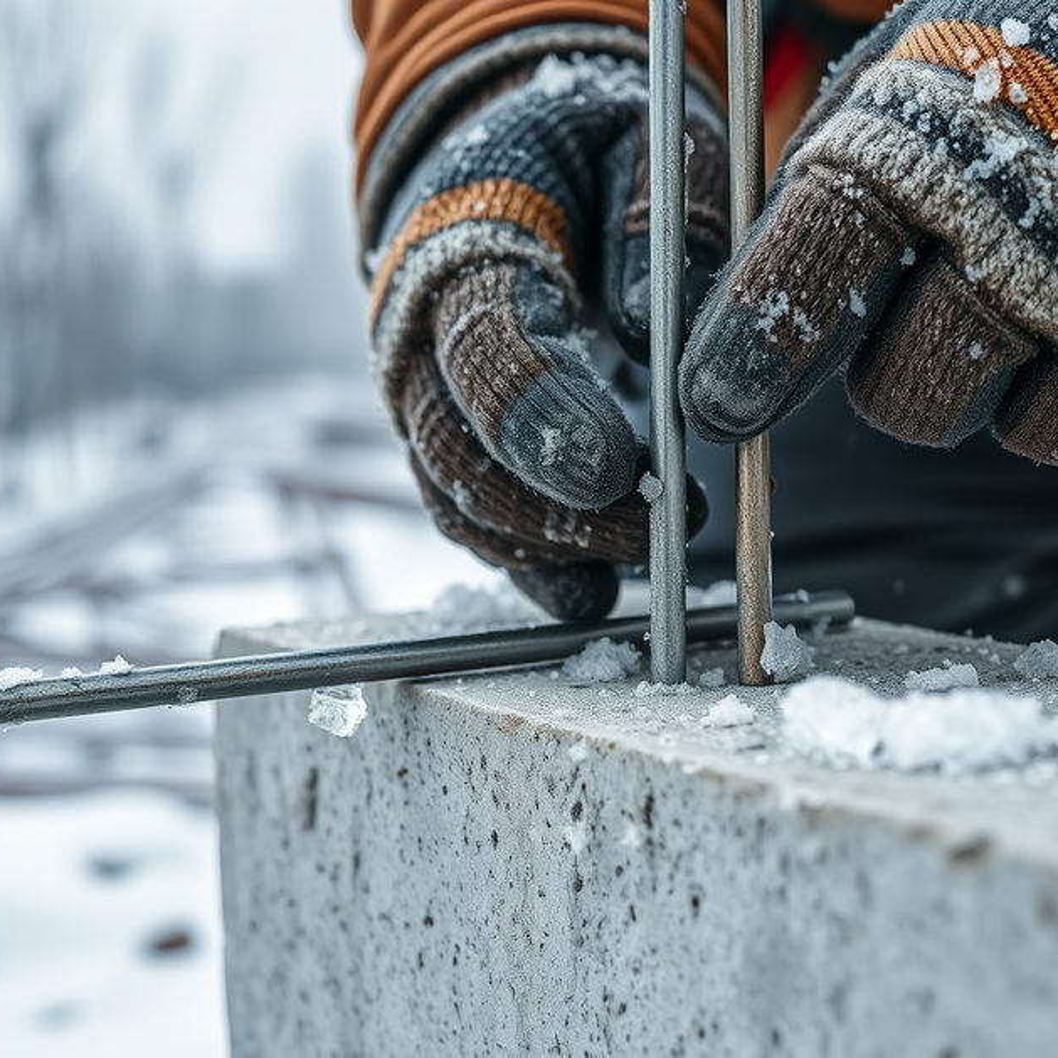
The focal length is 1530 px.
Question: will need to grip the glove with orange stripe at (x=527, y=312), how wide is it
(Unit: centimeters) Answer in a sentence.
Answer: I'd estimate 9.5cm.

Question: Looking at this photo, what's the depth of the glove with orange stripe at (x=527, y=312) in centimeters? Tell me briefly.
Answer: About 43.5cm.

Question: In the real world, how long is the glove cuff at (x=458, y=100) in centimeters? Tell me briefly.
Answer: 10.9cm end to end.

